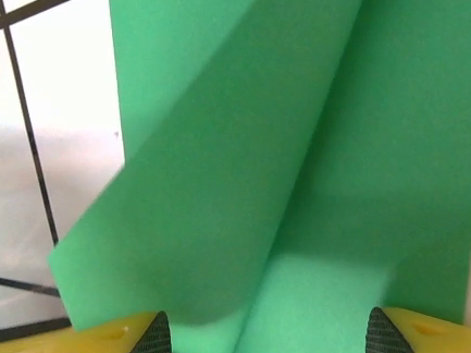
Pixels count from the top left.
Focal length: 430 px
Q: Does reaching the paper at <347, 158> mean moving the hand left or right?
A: Right for the paper at <347, 158>.
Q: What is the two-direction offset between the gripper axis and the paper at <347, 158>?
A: The gripper should go 17 mm to the right and 34 mm up.
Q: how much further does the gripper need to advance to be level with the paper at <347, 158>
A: Still 16 mm.
